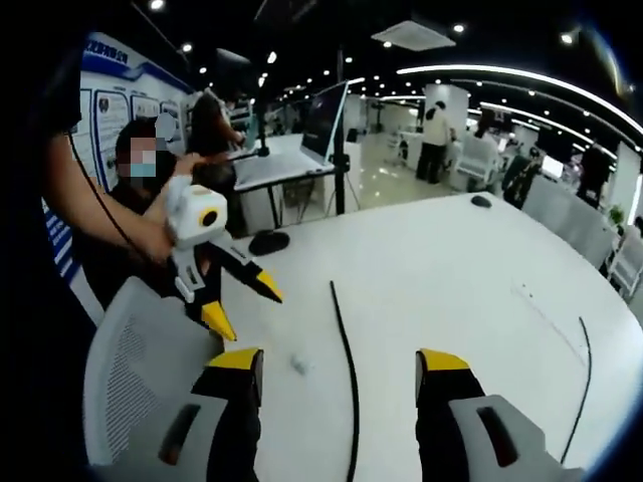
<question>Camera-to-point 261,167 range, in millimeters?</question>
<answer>606 mm</answer>
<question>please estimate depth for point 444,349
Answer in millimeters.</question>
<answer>263 mm</answer>
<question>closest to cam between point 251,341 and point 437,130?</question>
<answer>point 251,341</answer>
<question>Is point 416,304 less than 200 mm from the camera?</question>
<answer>no</answer>
